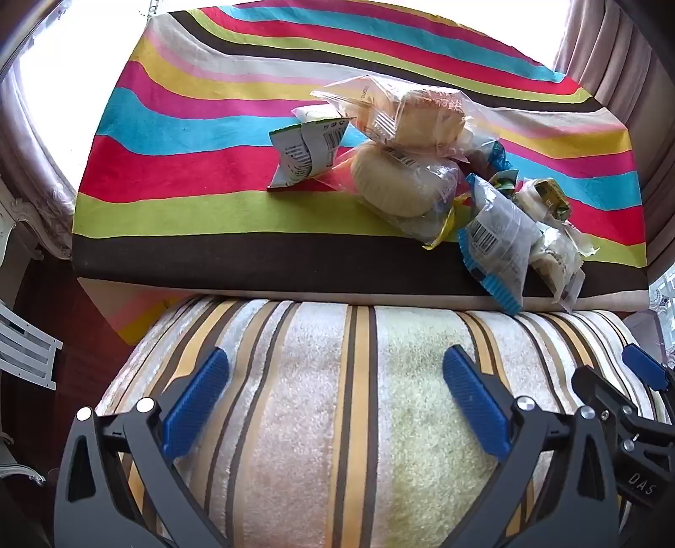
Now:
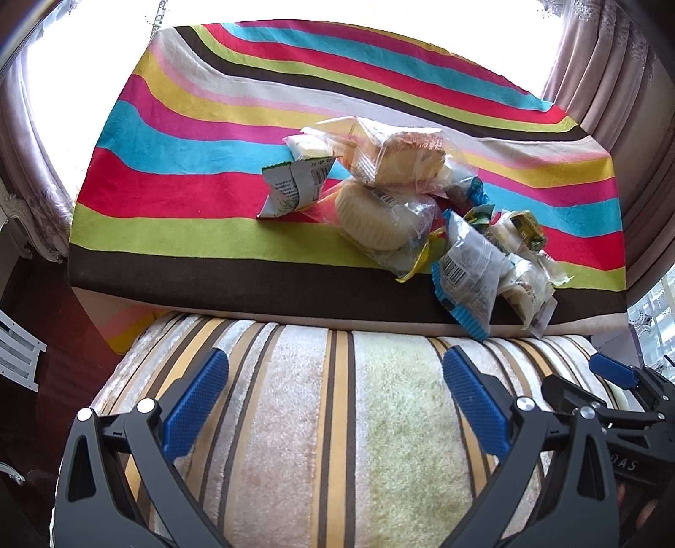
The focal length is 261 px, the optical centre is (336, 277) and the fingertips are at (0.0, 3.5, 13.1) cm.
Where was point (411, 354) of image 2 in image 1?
[440, 331]
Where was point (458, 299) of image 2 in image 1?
[488, 268]
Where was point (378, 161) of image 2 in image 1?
[397, 117]
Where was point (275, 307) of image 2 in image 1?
[290, 283]
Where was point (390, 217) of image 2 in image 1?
[412, 180]
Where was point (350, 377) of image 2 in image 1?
[371, 360]
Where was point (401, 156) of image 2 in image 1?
[420, 114]
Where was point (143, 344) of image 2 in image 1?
[153, 333]
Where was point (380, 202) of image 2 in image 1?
[401, 165]
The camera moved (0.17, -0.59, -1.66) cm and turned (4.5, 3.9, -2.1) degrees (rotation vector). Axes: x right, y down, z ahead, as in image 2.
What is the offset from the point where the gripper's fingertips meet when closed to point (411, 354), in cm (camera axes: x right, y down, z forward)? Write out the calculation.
Same point in image 1: (440, 331)
Lens distortion: too large to triangulate
Depth ~ 14.3 cm
Right of the camera ~ 4.4 cm
Down from the camera ~ 4.5 cm
Offset = (right, down, depth) - fingertips = (4.4, 4.5, 14.3) - (0.0, 3.5, 13.1) = (4.4, 1.0, 1.2) cm
Would the fingertips close on that exact spot? maybe
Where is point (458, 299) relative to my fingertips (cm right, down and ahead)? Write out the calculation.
Same point in image 1: (488, 268)
Lens distortion: too large to triangulate
Depth ~ 17.1 cm
Right of the camera ~ 8.7 cm
Down from the camera ~ 1.5 cm
Offset = (right, down, depth) - fingertips = (8.7, 1.5, 17.1) - (0.0, 3.5, 13.1) = (8.7, -2.0, 4.0) cm
Would the fingertips close on that exact spot? no
